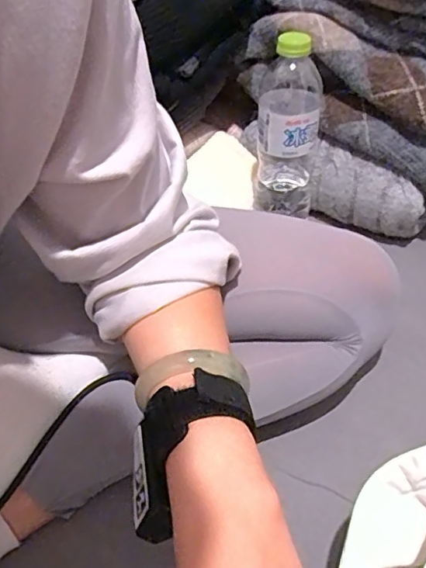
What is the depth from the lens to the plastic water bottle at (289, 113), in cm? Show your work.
Edges: (299, 31), (276, 213)
Physical size across the line of sight: about 19.9 cm
Size in the image = sqrt((299 - 276)^2 + (213 - 31)^2) = 183 px
Focal length: about 530 px
Depth = focal length * physical size / size in the image = 530 * 19.9 / 183 = 57.6 cm
